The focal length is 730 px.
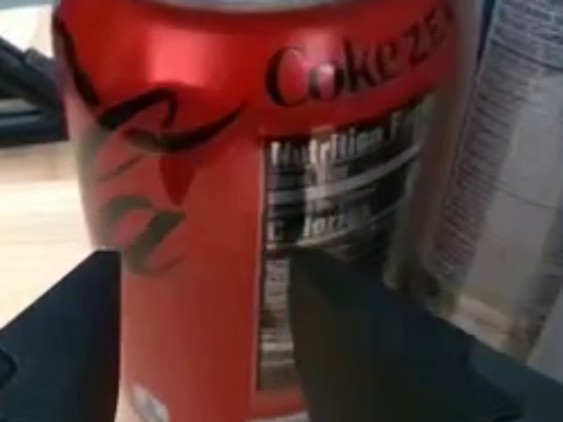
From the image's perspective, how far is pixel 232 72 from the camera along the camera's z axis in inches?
4.05

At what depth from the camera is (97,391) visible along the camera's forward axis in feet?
0.260

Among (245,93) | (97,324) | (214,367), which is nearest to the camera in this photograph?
(97,324)

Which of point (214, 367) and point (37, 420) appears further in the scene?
point (214, 367)

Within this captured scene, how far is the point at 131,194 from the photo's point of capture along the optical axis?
0.375 feet

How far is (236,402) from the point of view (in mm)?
141

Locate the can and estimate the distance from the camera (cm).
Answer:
(241, 169), 11.1 cm

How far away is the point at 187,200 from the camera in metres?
0.111

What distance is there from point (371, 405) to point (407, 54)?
0.056 m

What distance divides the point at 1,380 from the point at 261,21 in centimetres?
6.2

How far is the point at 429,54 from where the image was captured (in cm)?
11.9

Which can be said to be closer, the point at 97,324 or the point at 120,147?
the point at 97,324

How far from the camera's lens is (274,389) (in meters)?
0.139

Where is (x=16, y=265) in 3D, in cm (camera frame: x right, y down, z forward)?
(-8.4, 1.8, 22.2)

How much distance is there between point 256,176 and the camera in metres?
0.111

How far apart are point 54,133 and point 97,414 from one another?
413 mm

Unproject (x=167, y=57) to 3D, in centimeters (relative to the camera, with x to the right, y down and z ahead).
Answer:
(-1.7, -2.2, 10.4)

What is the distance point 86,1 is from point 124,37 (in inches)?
0.42
